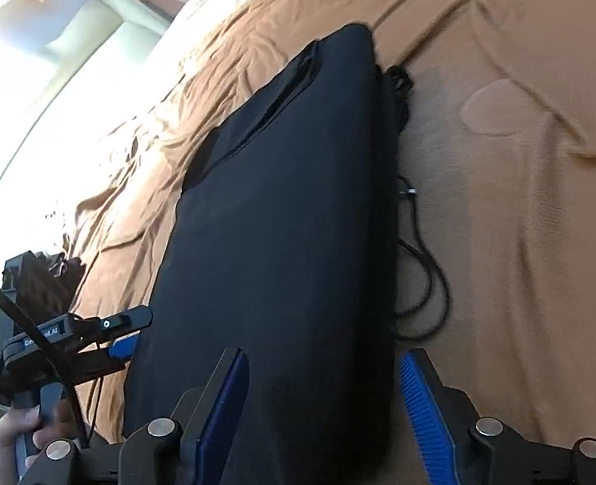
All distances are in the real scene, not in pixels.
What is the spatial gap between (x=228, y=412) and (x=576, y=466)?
8.2cm

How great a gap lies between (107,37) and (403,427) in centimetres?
188.4

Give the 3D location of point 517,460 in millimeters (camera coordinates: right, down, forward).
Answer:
(42, 42, 56)

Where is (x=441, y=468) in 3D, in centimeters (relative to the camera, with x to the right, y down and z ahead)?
(2.9, 4.7, 6.5)

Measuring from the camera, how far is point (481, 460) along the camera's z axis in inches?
2.38

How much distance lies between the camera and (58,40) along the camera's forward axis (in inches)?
49.42

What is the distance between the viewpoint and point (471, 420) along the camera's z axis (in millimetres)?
72

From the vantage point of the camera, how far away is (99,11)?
4.611 feet

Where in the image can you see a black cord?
(447, 295)

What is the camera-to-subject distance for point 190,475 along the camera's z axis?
61 millimetres

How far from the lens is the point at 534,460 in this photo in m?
0.056

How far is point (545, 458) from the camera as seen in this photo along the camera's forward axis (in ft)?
0.185

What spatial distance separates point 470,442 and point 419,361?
3.7cm

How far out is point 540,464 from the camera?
2.16 inches
